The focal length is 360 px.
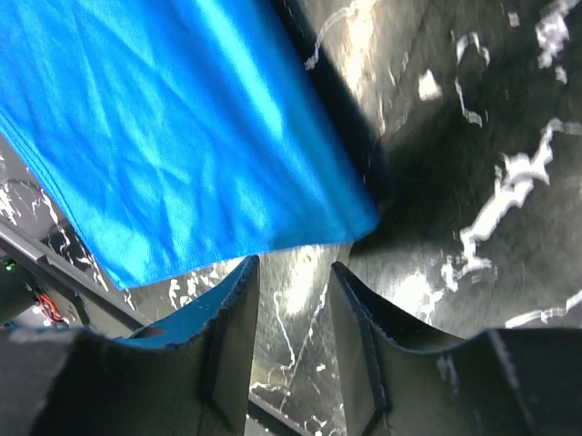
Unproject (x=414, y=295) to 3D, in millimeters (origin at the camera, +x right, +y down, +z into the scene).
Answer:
(49, 30, 145)

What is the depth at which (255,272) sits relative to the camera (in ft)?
0.466

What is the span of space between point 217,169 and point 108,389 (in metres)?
0.122

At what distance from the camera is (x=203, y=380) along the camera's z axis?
0.067 m

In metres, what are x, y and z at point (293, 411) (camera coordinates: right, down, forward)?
(-0.001, 0.139, 0.259)

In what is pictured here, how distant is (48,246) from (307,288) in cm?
30.6

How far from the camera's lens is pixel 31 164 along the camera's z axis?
260mm

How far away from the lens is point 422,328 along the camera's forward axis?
0.079 m

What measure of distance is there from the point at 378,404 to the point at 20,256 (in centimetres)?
46.4

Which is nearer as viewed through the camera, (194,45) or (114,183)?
(194,45)

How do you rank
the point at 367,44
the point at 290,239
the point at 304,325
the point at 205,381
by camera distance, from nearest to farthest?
the point at 205,381 → the point at 367,44 → the point at 290,239 → the point at 304,325

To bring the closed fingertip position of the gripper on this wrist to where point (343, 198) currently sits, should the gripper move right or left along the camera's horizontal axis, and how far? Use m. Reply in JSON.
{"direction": "right", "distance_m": 0.019}

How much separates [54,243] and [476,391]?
39.2 cm

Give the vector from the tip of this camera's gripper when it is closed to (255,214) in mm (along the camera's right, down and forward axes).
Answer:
(-15, -22, 6)

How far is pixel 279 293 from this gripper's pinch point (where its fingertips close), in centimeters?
4.7

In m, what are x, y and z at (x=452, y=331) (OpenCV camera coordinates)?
(0.064, 0.044, 0.144)

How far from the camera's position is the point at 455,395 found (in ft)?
0.132

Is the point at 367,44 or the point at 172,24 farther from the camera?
the point at 172,24

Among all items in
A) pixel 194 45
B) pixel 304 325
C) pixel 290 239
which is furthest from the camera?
pixel 304 325

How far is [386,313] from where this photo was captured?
89mm

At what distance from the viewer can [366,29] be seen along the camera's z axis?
10.3 centimetres

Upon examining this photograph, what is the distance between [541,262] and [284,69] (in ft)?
0.334

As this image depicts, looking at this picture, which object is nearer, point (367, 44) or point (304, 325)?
point (367, 44)

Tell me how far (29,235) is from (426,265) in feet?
1.310

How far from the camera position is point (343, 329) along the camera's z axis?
106mm

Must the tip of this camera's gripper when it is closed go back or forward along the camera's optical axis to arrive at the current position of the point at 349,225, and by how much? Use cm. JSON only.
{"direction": "back", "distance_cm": 2.0}

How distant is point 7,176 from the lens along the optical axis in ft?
1.019
